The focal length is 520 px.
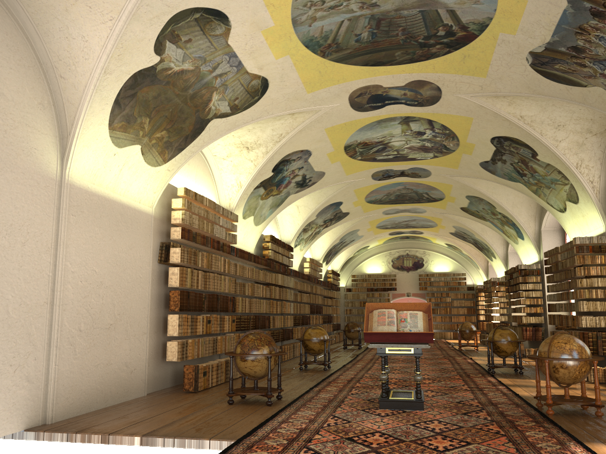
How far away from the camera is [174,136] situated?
11494mm

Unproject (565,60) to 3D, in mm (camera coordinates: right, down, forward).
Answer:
(5145, -3483, 10285)

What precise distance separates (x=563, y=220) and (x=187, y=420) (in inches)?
555

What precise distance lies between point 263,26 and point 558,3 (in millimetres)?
5160

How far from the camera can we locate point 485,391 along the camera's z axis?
11823mm

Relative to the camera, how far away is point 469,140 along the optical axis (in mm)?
16517

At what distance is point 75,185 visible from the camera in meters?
9.31

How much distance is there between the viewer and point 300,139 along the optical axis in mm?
15668

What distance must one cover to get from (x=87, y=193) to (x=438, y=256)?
33524 mm

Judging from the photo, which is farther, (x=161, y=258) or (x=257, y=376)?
(x=161, y=258)

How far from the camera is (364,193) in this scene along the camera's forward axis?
24.1 metres

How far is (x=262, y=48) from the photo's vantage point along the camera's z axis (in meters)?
10.6

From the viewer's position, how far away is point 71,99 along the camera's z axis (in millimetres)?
8883

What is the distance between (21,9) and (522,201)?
1901 cm

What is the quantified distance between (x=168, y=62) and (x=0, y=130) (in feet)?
10.4

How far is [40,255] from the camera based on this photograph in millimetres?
8513

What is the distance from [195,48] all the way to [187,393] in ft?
24.0

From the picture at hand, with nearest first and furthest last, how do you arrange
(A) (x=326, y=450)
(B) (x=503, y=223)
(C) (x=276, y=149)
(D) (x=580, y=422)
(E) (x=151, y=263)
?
(A) (x=326, y=450) → (D) (x=580, y=422) → (E) (x=151, y=263) → (C) (x=276, y=149) → (B) (x=503, y=223)

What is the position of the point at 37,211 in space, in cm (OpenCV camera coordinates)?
(-429, -42, 848)

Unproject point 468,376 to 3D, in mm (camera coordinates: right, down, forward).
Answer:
(4632, 3894, 14643)

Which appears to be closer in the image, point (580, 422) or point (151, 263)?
point (580, 422)

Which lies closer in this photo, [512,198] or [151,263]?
[151,263]

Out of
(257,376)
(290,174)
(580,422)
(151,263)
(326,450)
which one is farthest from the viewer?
(290,174)
